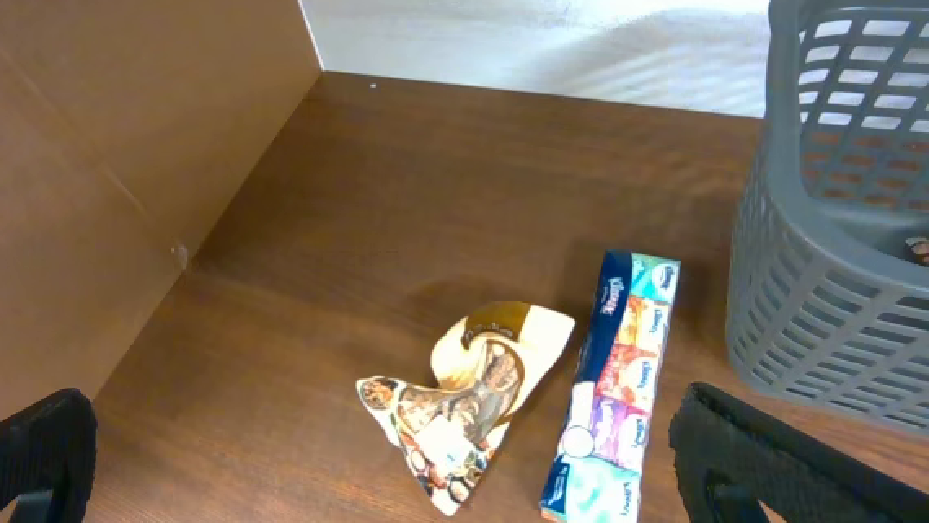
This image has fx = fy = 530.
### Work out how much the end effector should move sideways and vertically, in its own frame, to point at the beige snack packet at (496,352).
8.5 cm right, 26.3 cm down

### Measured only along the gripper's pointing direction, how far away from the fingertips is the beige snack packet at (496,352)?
approximately 34.3 cm

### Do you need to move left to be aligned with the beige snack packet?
nope

